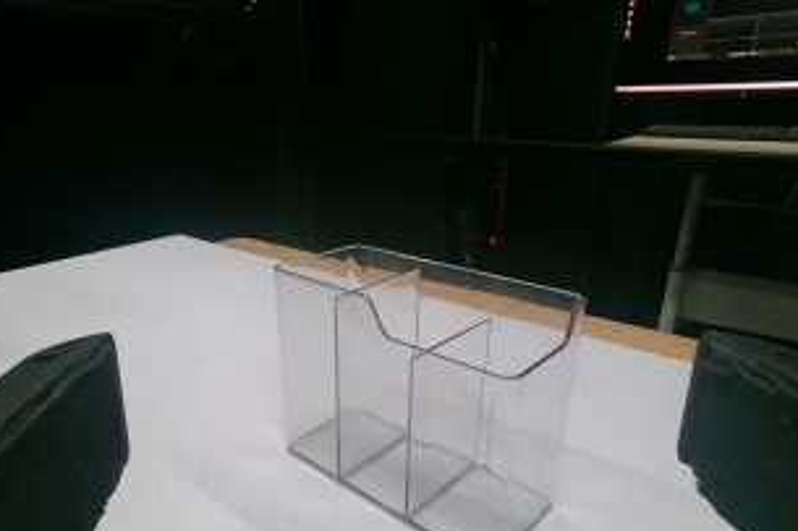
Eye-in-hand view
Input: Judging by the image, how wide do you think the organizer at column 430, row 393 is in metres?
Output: About 0.132 m
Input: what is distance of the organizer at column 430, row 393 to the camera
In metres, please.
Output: About 0.219 m
